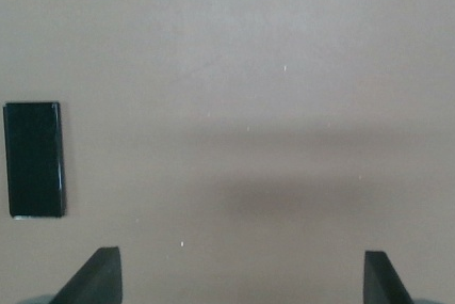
the slim black rectangular slab phone at (31, 123) est. width = 7 cm
the slim black rectangular slab phone at (31, 123) max extent = 16 cm
